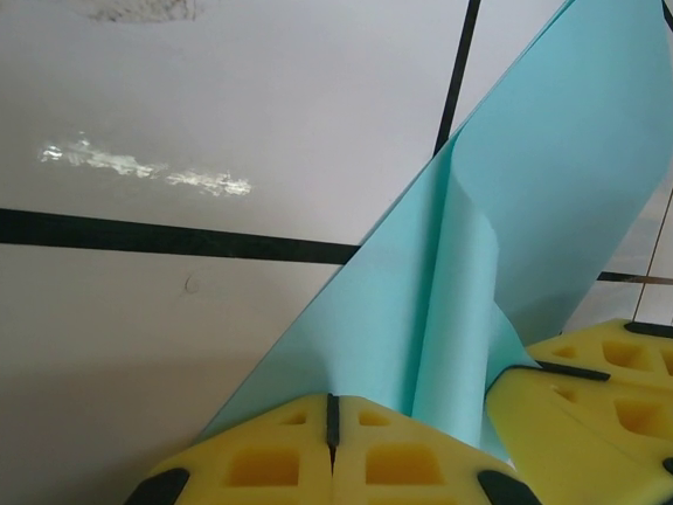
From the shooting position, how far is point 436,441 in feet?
0.236

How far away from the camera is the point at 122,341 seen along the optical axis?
0.063 metres

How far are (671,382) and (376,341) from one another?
0.071 metres

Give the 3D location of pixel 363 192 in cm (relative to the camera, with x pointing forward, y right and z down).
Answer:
(8.8, 0.5, -1.1)

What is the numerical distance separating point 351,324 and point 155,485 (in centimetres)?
4.6

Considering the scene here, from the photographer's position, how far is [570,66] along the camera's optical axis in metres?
0.132

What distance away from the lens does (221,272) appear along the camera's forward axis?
7.1 centimetres

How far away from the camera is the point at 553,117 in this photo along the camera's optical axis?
0.132 meters

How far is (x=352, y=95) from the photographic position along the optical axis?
0.080 m

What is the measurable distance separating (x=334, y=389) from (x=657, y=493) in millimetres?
65

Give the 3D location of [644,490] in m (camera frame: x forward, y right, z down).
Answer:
(0.090, 0.060, 0.046)

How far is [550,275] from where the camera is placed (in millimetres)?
156

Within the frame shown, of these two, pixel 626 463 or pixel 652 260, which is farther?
pixel 652 260

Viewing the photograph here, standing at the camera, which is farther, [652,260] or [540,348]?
[652,260]

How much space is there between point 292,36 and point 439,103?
3.9 cm

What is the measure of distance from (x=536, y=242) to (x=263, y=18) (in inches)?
4.34

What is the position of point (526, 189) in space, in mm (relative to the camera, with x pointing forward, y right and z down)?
(131, 53, -18)

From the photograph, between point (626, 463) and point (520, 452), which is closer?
point (626, 463)

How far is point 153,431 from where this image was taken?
0.070 meters

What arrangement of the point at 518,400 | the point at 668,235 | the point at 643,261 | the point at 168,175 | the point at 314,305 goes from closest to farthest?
1. the point at 168,175
2. the point at 314,305
3. the point at 518,400
4. the point at 643,261
5. the point at 668,235

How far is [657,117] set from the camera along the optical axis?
0.192 m

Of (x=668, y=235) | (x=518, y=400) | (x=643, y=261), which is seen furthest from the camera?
(x=668, y=235)
